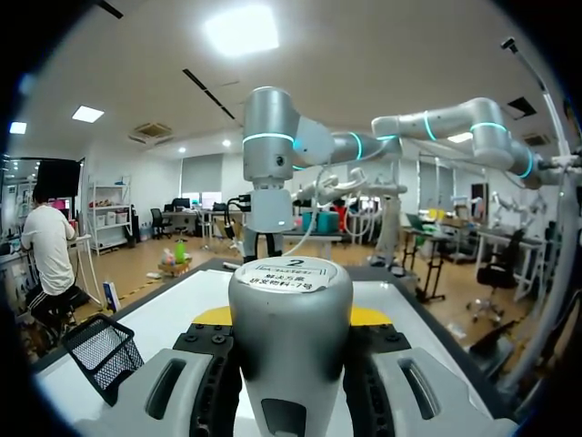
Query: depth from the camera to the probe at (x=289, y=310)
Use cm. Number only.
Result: 6.0
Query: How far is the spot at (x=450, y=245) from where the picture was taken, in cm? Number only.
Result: 298.0
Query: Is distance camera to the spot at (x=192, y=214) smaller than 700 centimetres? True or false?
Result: True
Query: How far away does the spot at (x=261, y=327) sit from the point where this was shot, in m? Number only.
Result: 0.062
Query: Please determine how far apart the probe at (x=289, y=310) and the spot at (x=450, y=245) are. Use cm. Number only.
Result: 431.5
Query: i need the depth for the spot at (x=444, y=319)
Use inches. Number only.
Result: 49.6
